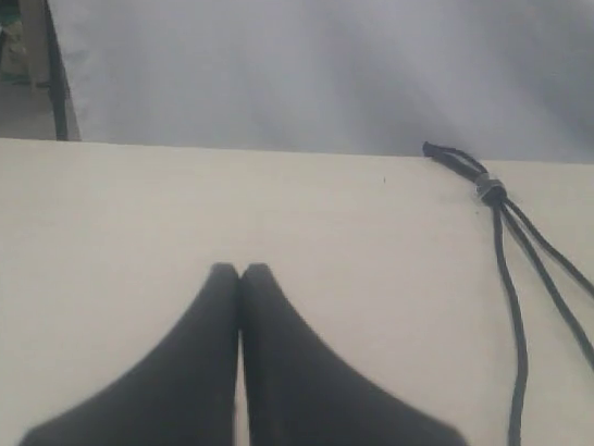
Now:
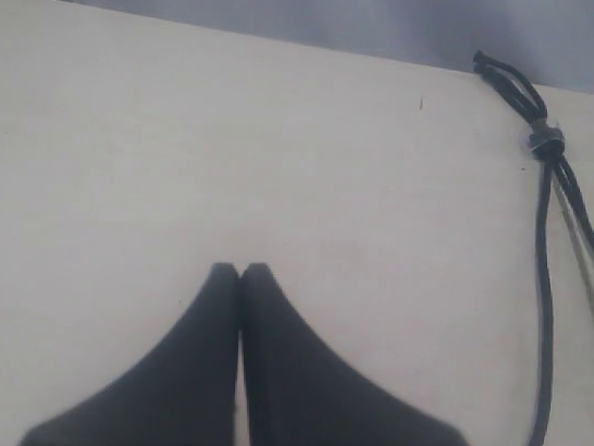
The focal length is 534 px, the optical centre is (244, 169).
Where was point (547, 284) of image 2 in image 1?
[511, 284]
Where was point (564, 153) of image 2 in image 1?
[507, 196]
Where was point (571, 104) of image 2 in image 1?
[509, 169]
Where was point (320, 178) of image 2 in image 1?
[304, 234]
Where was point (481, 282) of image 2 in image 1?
[454, 289]
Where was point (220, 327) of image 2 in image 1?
on the gripper
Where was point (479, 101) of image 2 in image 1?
[431, 174]
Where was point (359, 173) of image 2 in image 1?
[337, 227]
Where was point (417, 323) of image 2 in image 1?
[403, 321]
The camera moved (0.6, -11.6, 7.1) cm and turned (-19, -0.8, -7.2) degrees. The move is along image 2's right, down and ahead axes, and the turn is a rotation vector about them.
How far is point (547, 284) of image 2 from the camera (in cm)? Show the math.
Match in image 1: (511, 284)
Lens distortion: small
With the camera's turn undone = (511, 284) rotated by (19, 0.8, 7.2) degrees = (508, 138)
Shift in y = 138 - 284 = -146 px
Pixels from centre = 138 - 169 = -31 px
Depth = (focal length * move down - pixels from centre * move ahead) / shift = (534 * (-11.6) - (-31) * 7.1) / (-146) = (-6194.4 - (-220.1)) / (-146) = -5974.3 / (-146) = 40.9 cm
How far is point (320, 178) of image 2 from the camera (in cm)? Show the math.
Match in image 1: (304, 234)
Lens distortion: small
With the camera's turn undone = (304, 234) rotated by (19, 0.8, 7.2) degrees = (315, 63)
Shift in y = 63 - 178 = -115 px
Pixels from centre = 63 - 169 = -106 px
Depth = (focal length * move down - pixels from centre * move ahead) / shift = (534 * (-11.6) - (-106) * 7.1) / (-115) = (-6194.4 - (-752.6)) / (-115) = -5441.8 / (-115) = 47.3 cm
